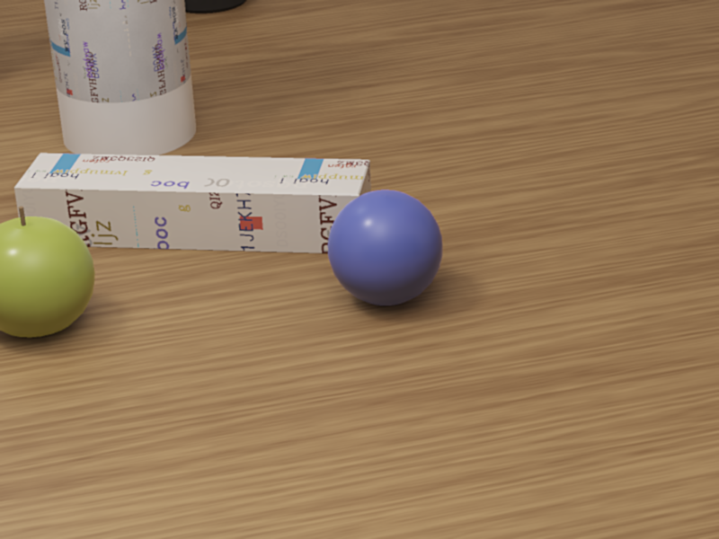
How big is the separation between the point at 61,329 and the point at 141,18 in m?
0.249

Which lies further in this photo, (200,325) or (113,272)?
(113,272)

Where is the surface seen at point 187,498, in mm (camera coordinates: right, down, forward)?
(-76, 101, 719)

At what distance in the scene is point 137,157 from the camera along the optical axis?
0.955 m

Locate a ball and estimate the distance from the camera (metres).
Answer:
(385,247), 0.828 metres

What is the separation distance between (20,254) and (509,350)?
250mm

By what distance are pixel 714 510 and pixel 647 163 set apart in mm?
358

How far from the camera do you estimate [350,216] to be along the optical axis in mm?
840

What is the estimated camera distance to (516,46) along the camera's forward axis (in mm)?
1201

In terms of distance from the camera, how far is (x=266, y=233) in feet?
3.013

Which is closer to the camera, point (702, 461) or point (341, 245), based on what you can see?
point (702, 461)

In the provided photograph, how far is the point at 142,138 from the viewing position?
3.416 ft

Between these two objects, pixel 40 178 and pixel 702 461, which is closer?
pixel 702 461

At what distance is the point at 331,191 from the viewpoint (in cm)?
90.3

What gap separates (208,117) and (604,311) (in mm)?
365

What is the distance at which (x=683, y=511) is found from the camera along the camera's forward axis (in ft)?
2.285

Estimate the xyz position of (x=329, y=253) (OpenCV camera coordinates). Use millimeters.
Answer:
(-16, -8, 852)

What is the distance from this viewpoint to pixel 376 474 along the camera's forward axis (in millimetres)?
729
